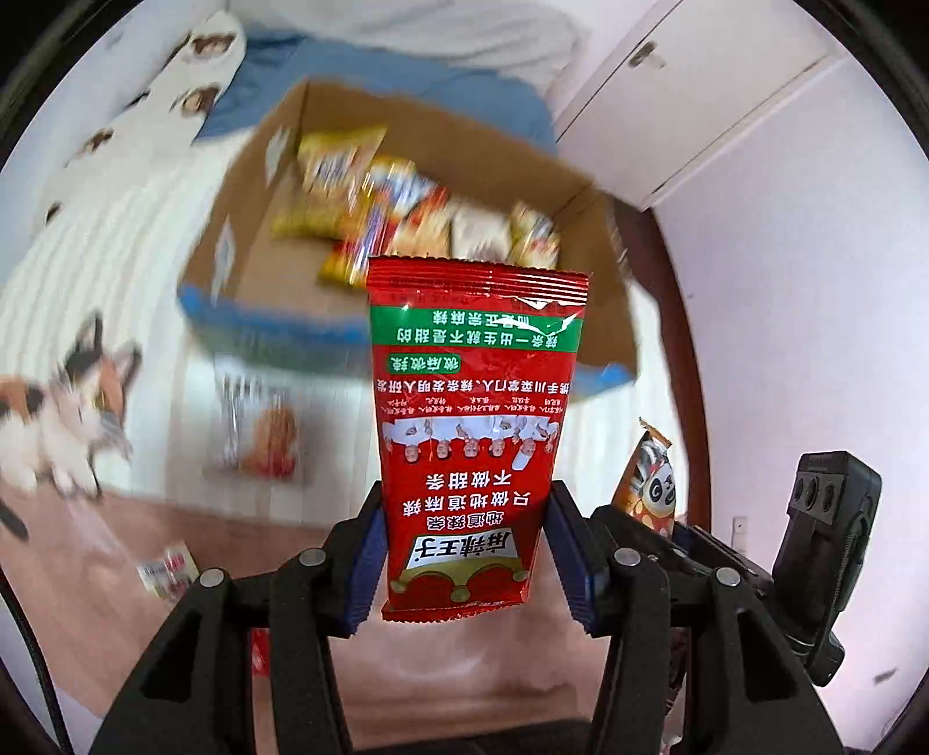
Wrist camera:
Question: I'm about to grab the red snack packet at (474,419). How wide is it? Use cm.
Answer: 5.1 cm

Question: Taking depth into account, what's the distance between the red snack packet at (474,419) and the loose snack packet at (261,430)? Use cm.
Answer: 23.0 cm

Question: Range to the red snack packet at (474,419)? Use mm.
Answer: 93 mm

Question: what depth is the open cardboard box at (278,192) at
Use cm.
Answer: 26.8 cm

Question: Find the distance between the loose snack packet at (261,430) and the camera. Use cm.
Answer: 24.8 cm

